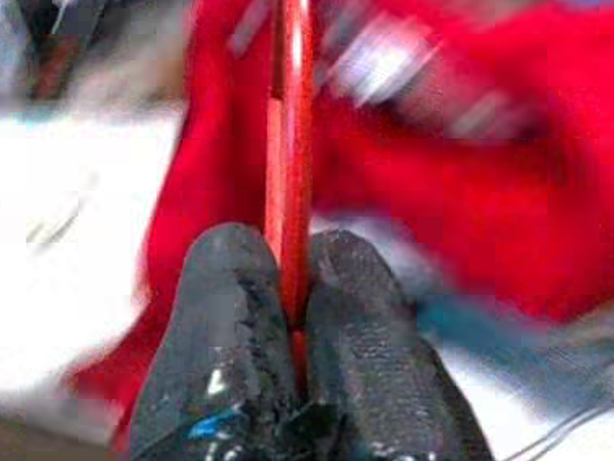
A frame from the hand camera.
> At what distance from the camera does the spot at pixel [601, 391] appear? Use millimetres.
341
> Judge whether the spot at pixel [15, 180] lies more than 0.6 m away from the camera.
Yes.
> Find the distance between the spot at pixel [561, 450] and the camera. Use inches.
13.4
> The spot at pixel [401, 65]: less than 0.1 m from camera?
No.
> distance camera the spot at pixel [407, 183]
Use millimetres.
315
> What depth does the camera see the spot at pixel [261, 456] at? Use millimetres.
55
